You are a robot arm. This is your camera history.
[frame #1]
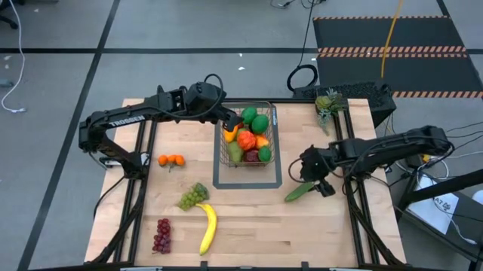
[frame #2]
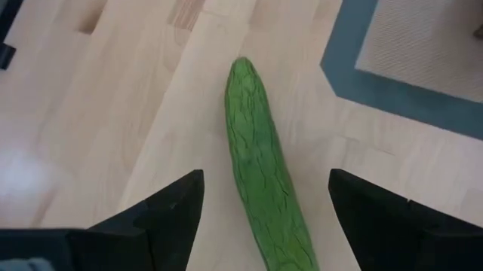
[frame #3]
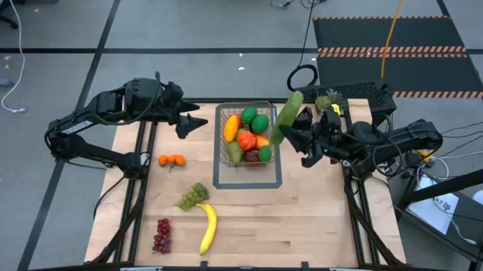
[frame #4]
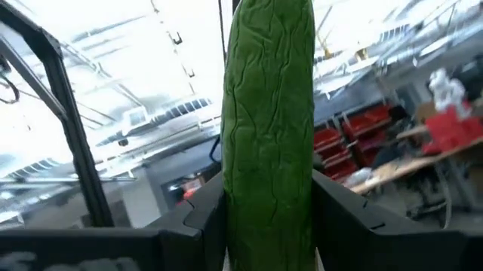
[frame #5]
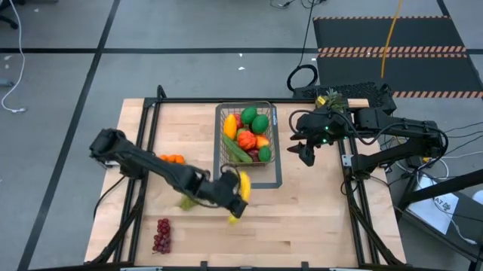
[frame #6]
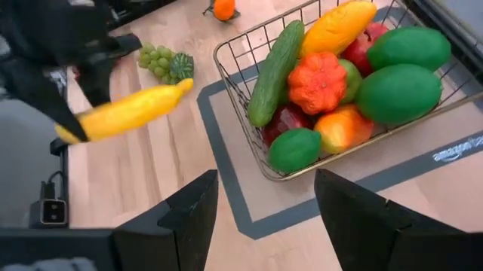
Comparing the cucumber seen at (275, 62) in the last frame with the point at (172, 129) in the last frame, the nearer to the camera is the cucumber seen at (275, 62) in the last frame.
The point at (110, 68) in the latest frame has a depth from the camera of twenty-eight centimetres.
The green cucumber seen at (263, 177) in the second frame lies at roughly fifteen centimetres from the camera.
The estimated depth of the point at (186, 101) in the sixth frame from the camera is forty-eight centimetres.
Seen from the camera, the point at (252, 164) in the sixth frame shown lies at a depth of forty centimetres.
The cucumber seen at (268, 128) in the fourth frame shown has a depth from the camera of eight centimetres.
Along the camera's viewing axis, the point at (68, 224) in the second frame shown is twenty centimetres out.
